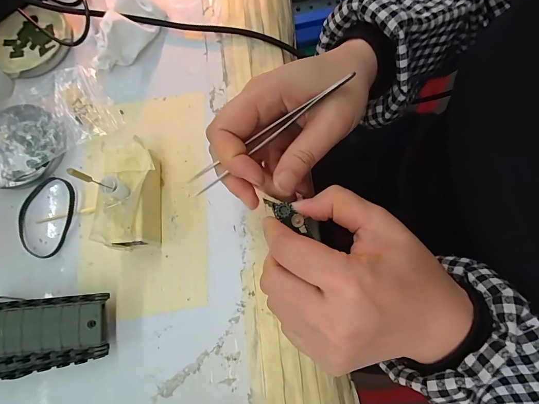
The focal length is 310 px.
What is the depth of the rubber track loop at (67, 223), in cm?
26.6
